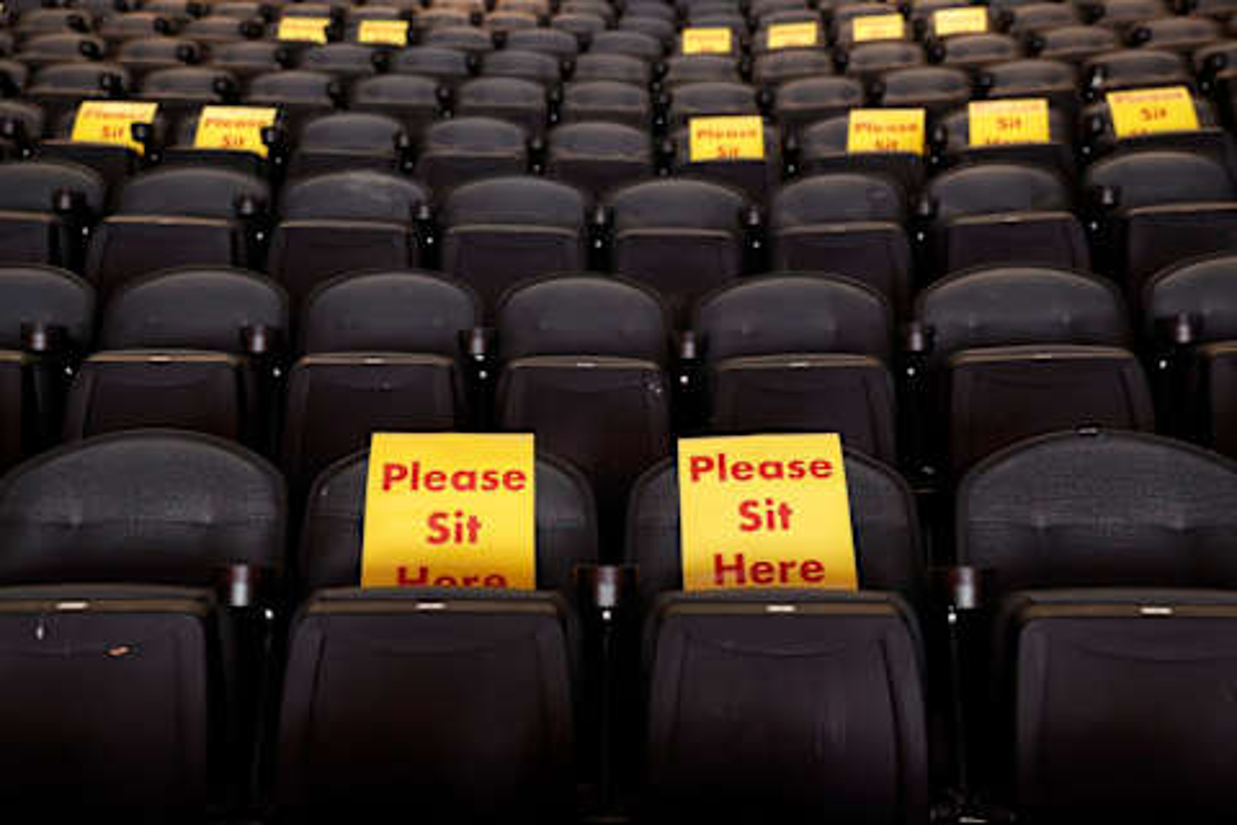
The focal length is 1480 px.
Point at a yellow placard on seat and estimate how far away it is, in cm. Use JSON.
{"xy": [764, 514], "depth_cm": 261.0}
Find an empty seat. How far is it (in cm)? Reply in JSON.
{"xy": [588, 380], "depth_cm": 314.8}
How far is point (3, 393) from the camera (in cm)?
315.6
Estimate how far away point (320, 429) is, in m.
3.175
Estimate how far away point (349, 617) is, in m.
2.328
